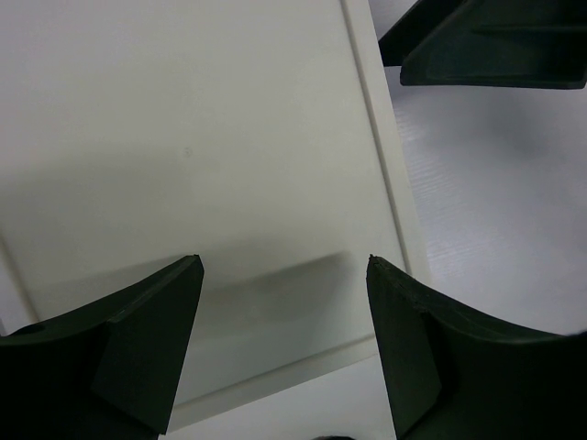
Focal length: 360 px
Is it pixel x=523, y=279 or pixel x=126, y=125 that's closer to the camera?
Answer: pixel x=126, y=125
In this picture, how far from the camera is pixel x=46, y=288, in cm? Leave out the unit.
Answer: 14.1
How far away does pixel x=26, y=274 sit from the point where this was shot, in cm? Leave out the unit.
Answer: 13.9
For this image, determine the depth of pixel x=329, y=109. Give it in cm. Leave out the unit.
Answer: 15.2
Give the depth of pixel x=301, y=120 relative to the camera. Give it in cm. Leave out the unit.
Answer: 15.0
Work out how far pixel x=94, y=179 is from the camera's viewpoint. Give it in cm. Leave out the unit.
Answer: 13.9
